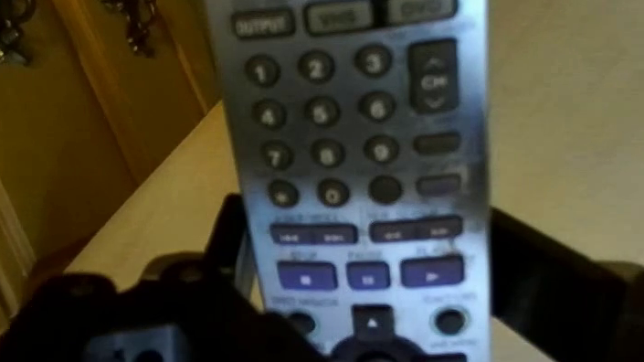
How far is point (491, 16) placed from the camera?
0.790ft

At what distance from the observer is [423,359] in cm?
15.9

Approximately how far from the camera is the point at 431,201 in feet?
0.461

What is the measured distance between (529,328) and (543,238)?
19 mm

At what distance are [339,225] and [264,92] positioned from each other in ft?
0.109

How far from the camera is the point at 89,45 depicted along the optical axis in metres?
0.444

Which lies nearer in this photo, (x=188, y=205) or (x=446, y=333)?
(x=446, y=333)

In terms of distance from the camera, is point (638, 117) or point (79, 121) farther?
point (79, 121)

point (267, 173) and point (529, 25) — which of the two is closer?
point (267, 173)

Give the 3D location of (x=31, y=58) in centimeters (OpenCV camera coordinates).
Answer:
(-17.3, -7.2, 37.9)

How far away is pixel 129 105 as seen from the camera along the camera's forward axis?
46.4 cm

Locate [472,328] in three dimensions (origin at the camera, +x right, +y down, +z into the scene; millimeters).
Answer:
(32, 32, 154)

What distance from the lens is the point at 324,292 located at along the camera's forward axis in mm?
153

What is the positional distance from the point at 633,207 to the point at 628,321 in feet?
0.468

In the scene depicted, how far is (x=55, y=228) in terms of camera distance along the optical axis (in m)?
0.352

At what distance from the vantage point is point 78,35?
17.06 inches

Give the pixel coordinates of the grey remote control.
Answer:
(346, 111)
